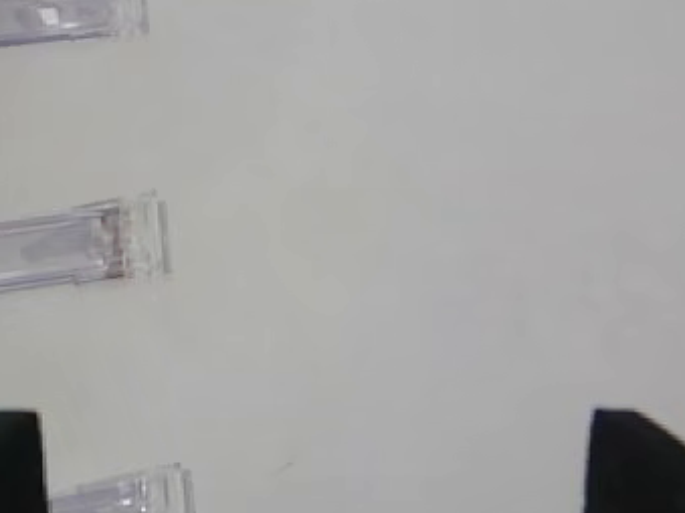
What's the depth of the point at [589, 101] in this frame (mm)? Seen from the camera, the point at [589, 101] lies at a depth of 454 mm.
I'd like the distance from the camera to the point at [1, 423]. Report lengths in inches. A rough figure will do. The distance between the lens and the point at [1, 423] is 4 in.
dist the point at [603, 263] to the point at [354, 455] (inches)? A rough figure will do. The straight-line distance between the point at [603, 263] and the point at [354, 455] is 5 in.
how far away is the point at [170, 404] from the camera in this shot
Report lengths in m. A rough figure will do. In camera coordinates, the point at [170, 404] has a depth of 0.36 m.
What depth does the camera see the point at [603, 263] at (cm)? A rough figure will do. From where the picture was taken, the point at [603, 263] is about 40 cm away.
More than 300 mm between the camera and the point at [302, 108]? Yes
